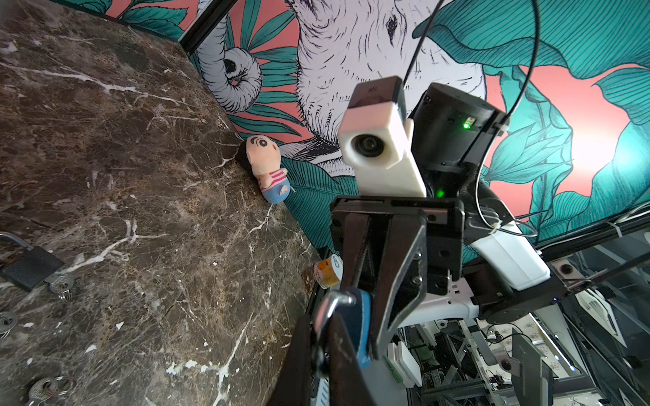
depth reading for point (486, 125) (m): 0.193
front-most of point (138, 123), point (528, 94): point (138, 123)
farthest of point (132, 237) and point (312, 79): point (312, 79)
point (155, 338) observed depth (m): 0.283
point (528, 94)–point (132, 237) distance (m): 0.833
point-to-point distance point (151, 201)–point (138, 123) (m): 0.145
